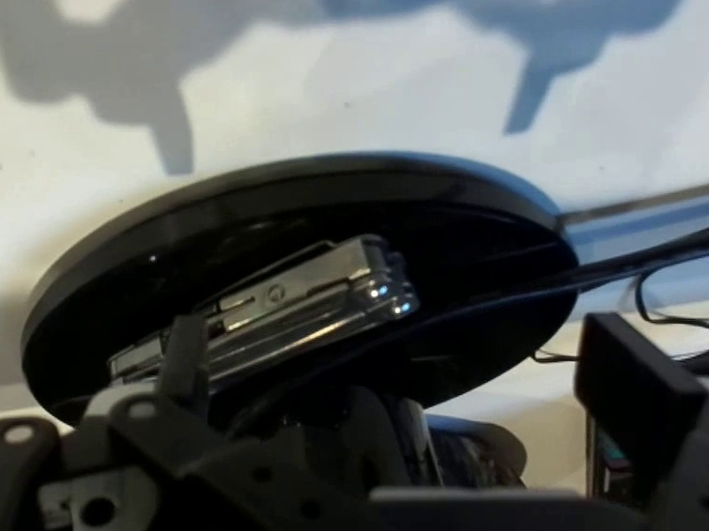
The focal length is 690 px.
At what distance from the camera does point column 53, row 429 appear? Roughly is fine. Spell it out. Ten centimetres
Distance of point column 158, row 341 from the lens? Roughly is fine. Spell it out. Twenty centimetres
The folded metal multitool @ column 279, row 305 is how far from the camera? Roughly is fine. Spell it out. Nineteen centimetres
